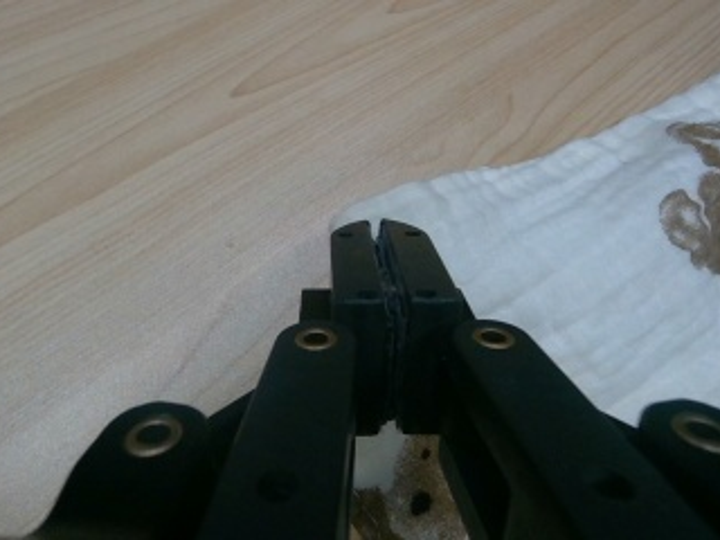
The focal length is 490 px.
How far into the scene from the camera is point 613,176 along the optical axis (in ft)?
0.577

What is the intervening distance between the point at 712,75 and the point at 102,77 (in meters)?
0.239

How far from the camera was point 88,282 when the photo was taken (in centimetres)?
14.1

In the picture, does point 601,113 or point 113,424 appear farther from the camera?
point 601,113

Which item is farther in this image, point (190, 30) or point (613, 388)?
point (190, 30)

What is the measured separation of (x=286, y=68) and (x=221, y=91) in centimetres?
2.6

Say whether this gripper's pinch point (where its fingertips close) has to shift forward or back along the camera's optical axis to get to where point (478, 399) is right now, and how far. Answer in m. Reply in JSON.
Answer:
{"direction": "back", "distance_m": 0.044}

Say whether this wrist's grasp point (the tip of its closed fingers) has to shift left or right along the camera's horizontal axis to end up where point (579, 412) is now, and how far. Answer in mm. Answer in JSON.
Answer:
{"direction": "right", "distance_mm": 22}

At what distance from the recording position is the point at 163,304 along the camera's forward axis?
0.140m

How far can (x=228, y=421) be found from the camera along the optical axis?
6.8 centimetres

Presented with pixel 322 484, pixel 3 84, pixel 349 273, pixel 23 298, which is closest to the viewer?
pixel 322 484

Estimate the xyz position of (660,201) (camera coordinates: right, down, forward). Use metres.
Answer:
(0.104, -0.024, 0.173)

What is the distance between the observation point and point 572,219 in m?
0.166

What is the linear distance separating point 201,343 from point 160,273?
0.026 meters

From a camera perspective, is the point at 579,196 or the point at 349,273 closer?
the point at 349,273

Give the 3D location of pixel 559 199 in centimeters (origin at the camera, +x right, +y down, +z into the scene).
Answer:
(6.8, -2.4, 16.9)

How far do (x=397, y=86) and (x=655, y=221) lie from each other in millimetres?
102

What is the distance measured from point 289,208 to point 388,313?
0.255ft

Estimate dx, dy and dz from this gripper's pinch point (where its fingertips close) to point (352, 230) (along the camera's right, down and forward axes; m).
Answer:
(-0.007, -0.012, 0.012)

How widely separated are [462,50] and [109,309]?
0.161 meters

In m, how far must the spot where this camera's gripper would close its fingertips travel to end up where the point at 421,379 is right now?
0.031

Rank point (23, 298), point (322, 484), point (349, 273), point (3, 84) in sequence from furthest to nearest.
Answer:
point (3, 84) → point (23, 298) → point (349, 273) → point (322, 484)

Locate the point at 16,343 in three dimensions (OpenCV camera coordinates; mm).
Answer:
(-96, 20, 131)

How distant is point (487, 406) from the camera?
0.065 meters

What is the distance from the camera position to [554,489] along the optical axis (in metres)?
0.050

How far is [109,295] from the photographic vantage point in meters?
0.140

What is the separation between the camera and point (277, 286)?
0.146 metres
